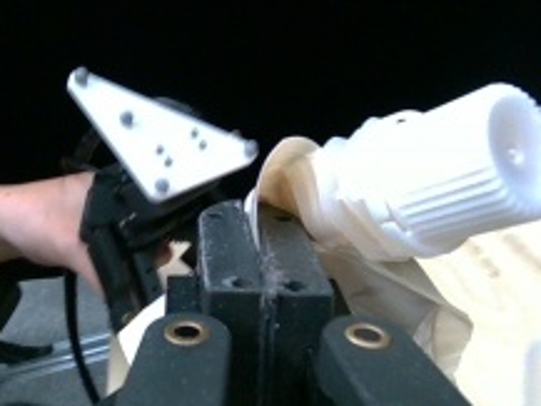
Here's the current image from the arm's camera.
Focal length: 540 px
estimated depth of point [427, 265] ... 37.9cm
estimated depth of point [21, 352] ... 126.8cm
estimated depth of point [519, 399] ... 28.9cm
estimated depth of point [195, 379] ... 6.1cm
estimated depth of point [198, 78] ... 96.3cm
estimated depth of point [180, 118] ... 25.4cm
